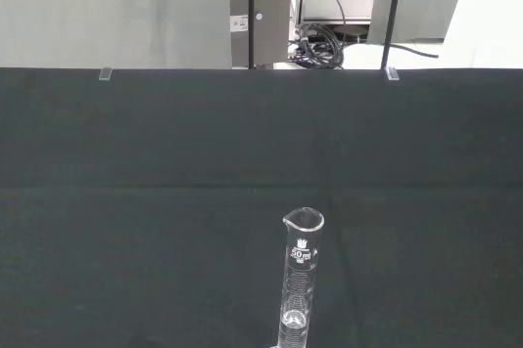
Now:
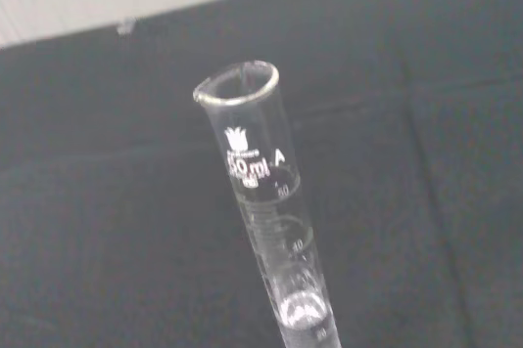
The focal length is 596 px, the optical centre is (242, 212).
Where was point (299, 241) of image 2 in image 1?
[310, 289]
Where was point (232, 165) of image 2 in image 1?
[293, 252]
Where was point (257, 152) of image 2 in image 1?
[308, 250]
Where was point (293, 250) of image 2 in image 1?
[306, 292]
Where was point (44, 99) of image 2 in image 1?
[45, 125]
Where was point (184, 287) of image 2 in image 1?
[190, 295]
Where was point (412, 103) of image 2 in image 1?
[331, 187]
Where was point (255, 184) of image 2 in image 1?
[302, 262]
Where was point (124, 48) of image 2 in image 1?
[109, 91]
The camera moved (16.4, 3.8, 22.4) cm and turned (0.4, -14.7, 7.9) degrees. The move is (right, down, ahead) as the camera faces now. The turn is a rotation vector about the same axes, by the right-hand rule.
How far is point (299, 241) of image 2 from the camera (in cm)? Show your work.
Same point in image 1: (310, 289)
Lens distortion: small
Corrected for the turn = (310, 289) rotated by (-0.4, 14.7, -7.9) degrees = (484, 277)
Disparity in x = 484 − 299 = 185 px
Pixels from centre = 484 − 242 = 242 px
Depth = (focal length × move right − pixels from centre × move ahead) / disparity = (596 × 16.4 − 242 × 22.4) / 185 = (9774.4 − 5420.8) / 185 = 4353.6 / 185 = 23.5 cm
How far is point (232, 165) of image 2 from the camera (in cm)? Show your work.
Same point in image 1: (293, 252)
Lens distortion: small
Corrected for the turn = (293, 252) rotated by (-0.4, 14.7, -7.9) degrees = (459, 240)
Disparity in x = 459 − 232 = 227 px
Pixels from centre = 459 − 242 = 217 px
Depth = (focal length × move right − pixels from centre × move ahead) / disparity = (596 × 16.4 − 217 × 22.4) / 227 = (9774.4 − 4860.8) / 227 = 4913.6 / 227 = 21.6 cm
